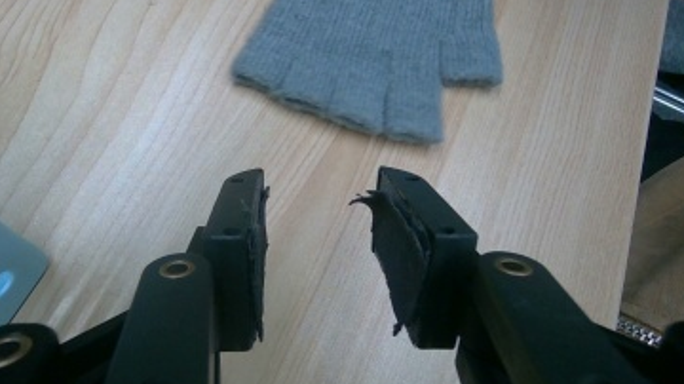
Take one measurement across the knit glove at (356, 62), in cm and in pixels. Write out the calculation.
Actual span ≈ 12.7 cm
Edge pixels: (234, 62), (500, 62)
Apparent span = 500 − 234 = 266 px
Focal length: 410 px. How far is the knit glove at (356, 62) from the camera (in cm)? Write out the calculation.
Depth = focal length × actual span / apparent span = 410 × 12.7 / 266 = 19.6 cm
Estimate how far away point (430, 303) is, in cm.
8.1
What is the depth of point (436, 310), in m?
0.08
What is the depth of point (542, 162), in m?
0.18
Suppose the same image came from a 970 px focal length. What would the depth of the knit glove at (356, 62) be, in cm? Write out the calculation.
Depth = focal length × actual span / apparent span = 970 × 12.7 / 266 = 46.3 cm
